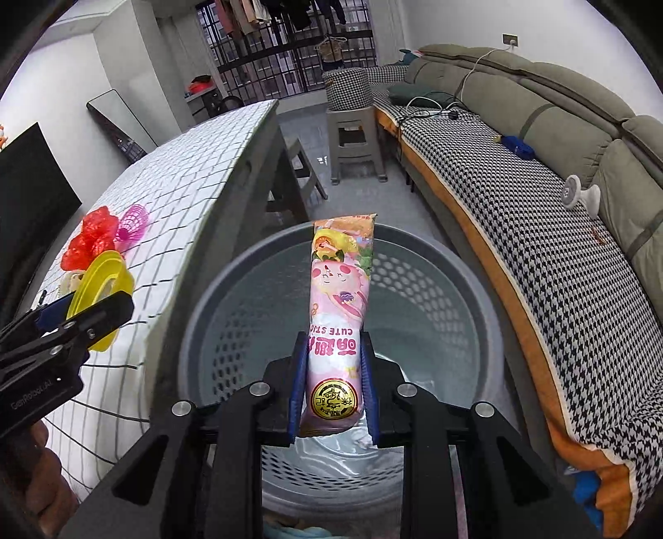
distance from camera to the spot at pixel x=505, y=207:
57.5 cm
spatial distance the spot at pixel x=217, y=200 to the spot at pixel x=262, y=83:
384.6 cm
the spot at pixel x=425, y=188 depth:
107.4 cm
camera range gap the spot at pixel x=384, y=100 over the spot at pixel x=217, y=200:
109.8 cm
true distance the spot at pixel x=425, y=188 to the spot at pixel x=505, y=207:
55.1 cm
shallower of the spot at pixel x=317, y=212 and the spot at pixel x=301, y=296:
the spot at pixel x=301, y=296
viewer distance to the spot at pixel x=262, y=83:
277.6 cm
